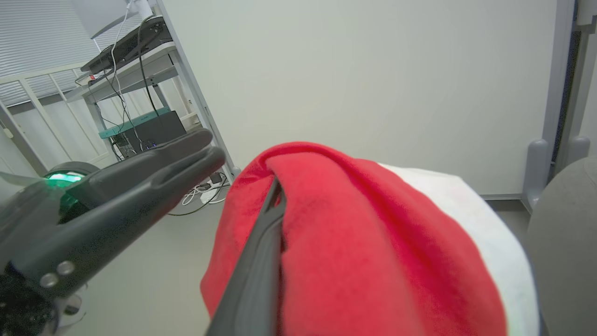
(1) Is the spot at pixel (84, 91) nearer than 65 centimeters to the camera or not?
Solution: No
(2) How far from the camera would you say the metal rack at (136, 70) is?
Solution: 97.2 centimeters
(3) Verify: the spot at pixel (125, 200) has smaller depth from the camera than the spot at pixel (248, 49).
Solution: Yes
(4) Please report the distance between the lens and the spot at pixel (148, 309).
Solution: 75.3 centimeters
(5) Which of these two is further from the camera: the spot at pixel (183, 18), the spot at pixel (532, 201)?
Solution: The spot at pixel (183, 18)
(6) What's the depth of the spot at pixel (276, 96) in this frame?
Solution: 73.8 centimeters
